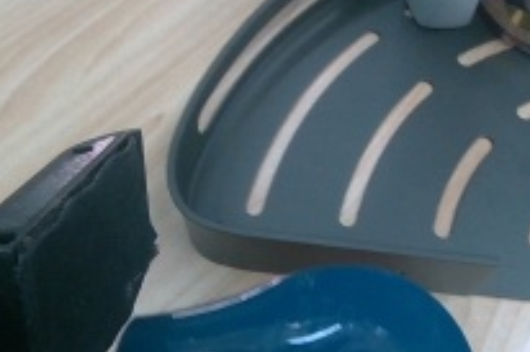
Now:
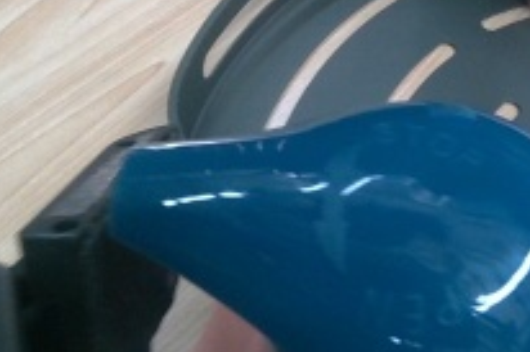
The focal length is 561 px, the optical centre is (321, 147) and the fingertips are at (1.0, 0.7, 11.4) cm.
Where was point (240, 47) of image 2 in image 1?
[232, 98]
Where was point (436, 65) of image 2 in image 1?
[414, 104]
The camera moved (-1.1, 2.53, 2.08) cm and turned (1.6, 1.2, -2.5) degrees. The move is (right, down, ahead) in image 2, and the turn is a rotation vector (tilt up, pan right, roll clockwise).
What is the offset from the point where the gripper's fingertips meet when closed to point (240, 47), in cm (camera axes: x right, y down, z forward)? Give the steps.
In image 1: (232, 98)
Lens distortion: small
Without the rotation = (232, 98) rotated by (-1.6, -1.2, 2.5) degrees = (222, 110)
Shift in y = 110 - 47 = 63 px
Pixels from centre = 110 - 147 = -37 px
Depth = (focal length × move down - pixels from centre × move ahead) / shift = (561 × 2.53 - (-37) × 2.08) / 63 = (1419.33 - (-76.96)) / 63 = 1496.29 / 63 = 23.8 cm
Right of the camera = (x - centre x) × depth / focal length = (240 - 321) × 23.8 / 561 = -3.4 cm
Down from the camera = (y - centre y) × depth / focal length = (47 - 147) × 23.8 / 561 = -4.2 cm
Offset = (right, down, depth) - fingertips = (-3.4, -4.2, 23.8) - (1.0, 0.7, 11.4) = (-4.4, -4.9, 12.4) cm
Would the fingertips close on that exact spot? no
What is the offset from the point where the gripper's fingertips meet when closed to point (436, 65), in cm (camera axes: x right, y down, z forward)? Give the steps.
In image 1: (414, 104)
Lens distortion: small
Without the rotation = (414, 104) rotated by (-1.6, -1.2, 2.5) degrees = (403, 124)
Shift in y = 124 - 65 = 59 px
Pixels from centre = 124 - 147 = -23 px
Depth = (focal length × move down - pixels from centre × move ahead) / shift = (561 × 2.53 - (-23) × 2.08) / 59 = (1419.33 - (-47.84)) / 59 = 1467.17 / 59 = 24.9 cm
Right of the camera = (x - centre x) × depth / focal length = (436 - 321) × 24.9 / 561 = 5.1 cm
Down from the camera = (y - centre y) × depth / focal length = (65 - 147) × 24.9 / 561 = -3.6 cm
Offset = (right, down, depth) - fingertips = (5.1, -3.6, 24.9) - (1.0, 0.7, 11.4) = (4.1, -4.3, 13.5) cm
Would the fingertips close on that exact spot? no
